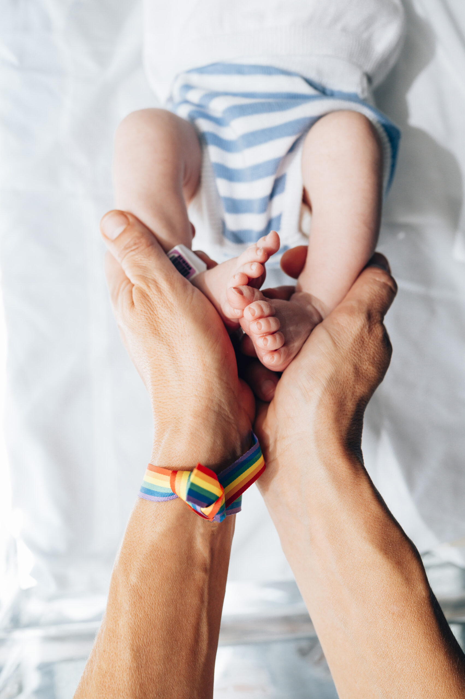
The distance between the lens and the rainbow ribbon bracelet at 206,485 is 0.30 m.
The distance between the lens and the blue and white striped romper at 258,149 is 0.44 m.
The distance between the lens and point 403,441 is 0.47 m.
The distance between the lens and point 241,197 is 0.47 m.
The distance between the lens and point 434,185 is 0.52 m.
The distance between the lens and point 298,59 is 0.45 m.
